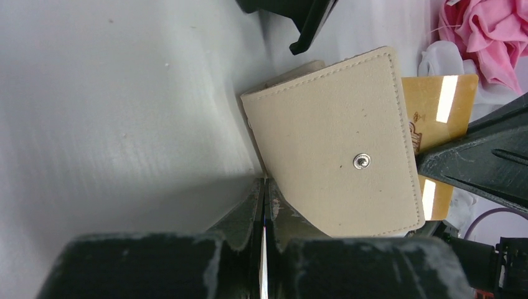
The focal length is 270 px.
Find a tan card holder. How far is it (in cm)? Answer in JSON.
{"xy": [327, 114], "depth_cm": 12.9}
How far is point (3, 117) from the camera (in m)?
0.080
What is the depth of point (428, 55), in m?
0.319
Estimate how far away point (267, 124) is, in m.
0.133
